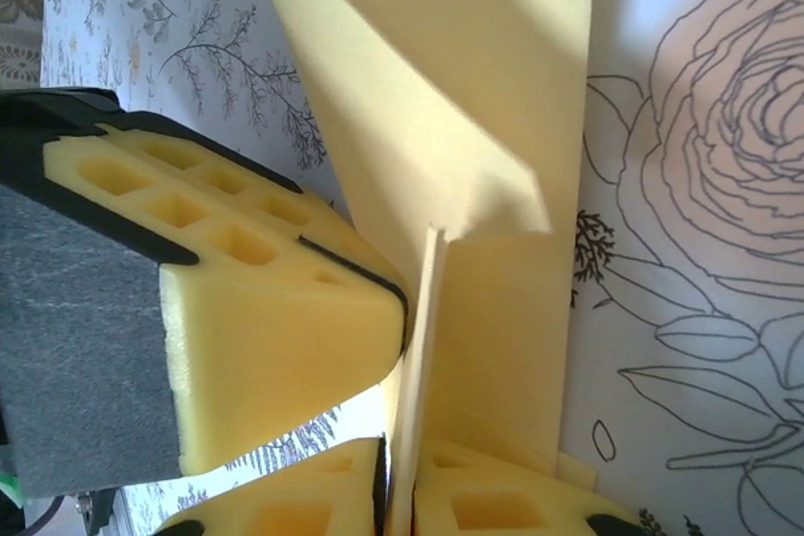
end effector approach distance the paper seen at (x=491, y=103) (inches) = 0.5
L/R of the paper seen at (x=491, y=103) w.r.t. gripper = right
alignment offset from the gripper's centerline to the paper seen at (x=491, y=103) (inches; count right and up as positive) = [0.6, 2.4]
